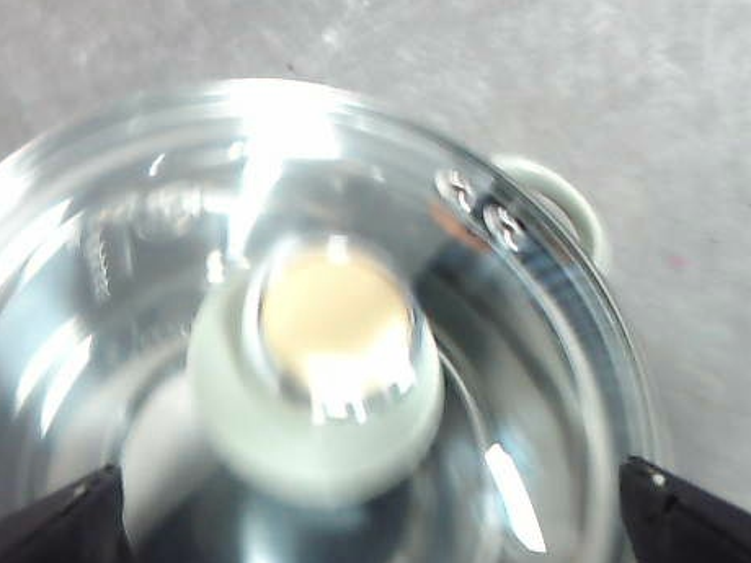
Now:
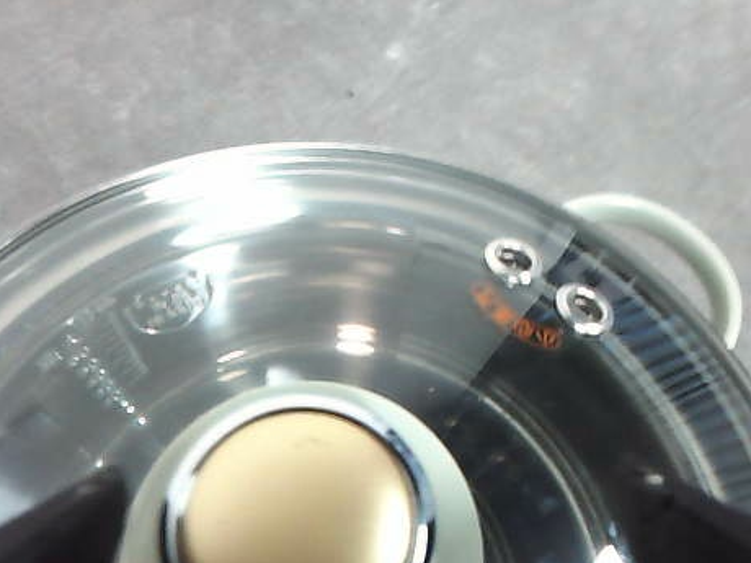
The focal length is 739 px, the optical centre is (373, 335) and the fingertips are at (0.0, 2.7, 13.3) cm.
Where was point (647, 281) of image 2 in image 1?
[547, 220]
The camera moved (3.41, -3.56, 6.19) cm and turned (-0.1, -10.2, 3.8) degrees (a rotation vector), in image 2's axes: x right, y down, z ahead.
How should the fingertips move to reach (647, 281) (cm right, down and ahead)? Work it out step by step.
In image 1: (547, 220)
Lens distortion: small
Without the rotation = (547, 220) rotated by (0.1, 10.2, -3.8) degrees = (685, 195)
Shift in y = 195 - 281 = -86 px
Pixels from centre = 195 - 335 = -140 px
Depth = (focal length · move down - pixels from centre · move ahead) / shift = (739 · (-3.56) - (-140) · 6.19) / (-86) = (-2630.84 - (-866.6)) / (-86) = -1764.24 / (-86) = 20.5 cm
Right of the camera = (x - centre x) · depth / focal length = (647 - 373) · 20.5 / 739 = 7.6 cm
Down from the camera = (y - centre y) · depth / focal length = (281 - 335) · 20.5 / 739 = -1.5 cm
From the fingertips = (right, down, depth) - fingertips = (7.6, -1.5, 20.5) - (0.0, 2.7, 13.3) = (7.6, -4.2, 7.2) cm
Between the fingers? no
